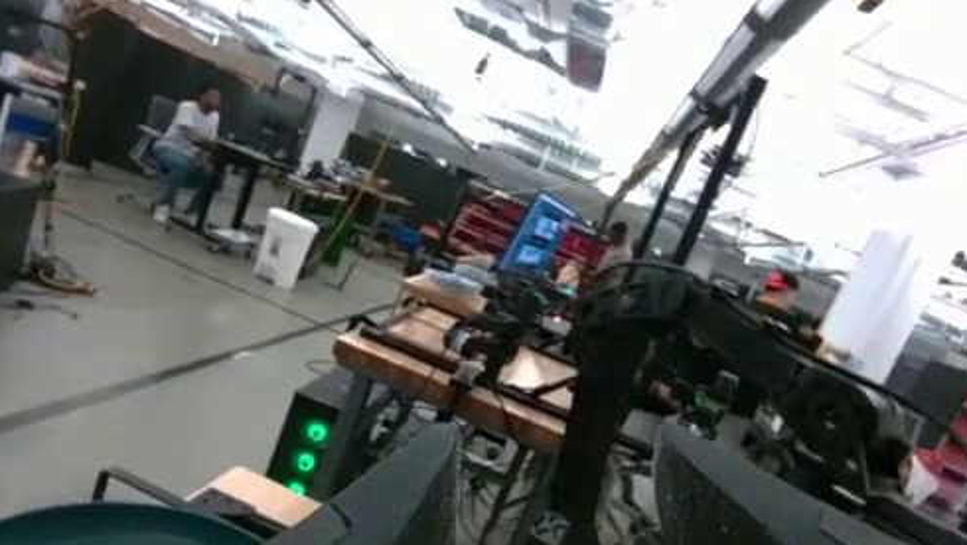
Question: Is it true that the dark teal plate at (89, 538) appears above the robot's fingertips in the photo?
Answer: No.

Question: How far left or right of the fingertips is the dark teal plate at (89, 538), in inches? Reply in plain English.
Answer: About 9.8 inches left.

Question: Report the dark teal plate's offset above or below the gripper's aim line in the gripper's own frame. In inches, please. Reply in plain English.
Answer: Roughly 6.8 inches down.

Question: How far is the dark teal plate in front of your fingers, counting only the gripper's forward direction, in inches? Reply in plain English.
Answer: About 8.1 inches along the axis.

